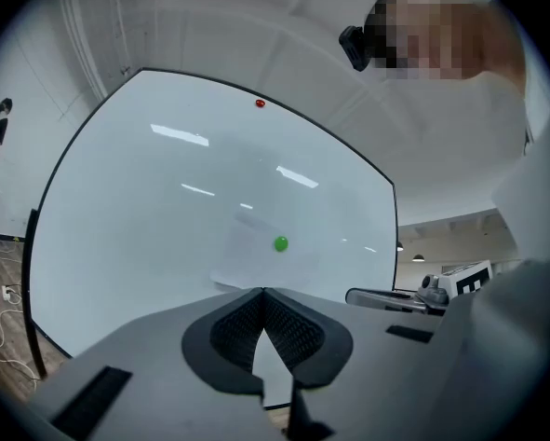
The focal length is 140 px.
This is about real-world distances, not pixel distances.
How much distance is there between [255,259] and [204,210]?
0.451ft

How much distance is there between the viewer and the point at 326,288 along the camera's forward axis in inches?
12.73

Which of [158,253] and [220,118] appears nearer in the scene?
[158,253]

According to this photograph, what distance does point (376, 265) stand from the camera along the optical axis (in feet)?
1.391

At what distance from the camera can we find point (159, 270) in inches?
7.71

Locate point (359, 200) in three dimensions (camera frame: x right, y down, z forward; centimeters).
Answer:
(28.5, -6.5, 43.3)

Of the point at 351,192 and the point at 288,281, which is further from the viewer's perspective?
the point at 351,192

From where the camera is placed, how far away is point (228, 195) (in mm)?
270

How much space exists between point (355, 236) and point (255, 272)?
313 millimetres

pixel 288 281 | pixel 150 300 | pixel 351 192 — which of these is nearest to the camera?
pixel 150 300

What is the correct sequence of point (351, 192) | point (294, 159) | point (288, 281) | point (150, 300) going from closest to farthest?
point (150, 300)
point (288, 281)
point (294, 159)
point (351, 192)

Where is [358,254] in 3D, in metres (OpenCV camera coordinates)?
(0.255, 0.102, 0.391)

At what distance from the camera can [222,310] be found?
6.7 cm

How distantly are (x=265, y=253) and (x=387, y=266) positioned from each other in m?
0.505

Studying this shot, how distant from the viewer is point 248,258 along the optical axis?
0.264 m

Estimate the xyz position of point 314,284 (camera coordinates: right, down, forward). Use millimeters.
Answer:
(93, 152, 311)

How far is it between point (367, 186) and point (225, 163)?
49.3cm

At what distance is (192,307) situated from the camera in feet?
0.213

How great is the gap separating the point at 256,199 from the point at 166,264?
214 mm

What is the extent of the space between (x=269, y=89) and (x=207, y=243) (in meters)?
0.864

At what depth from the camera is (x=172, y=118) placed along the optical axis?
0.797 ft

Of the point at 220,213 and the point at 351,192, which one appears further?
the point at 351,192

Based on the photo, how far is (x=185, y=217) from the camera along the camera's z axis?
231 mm
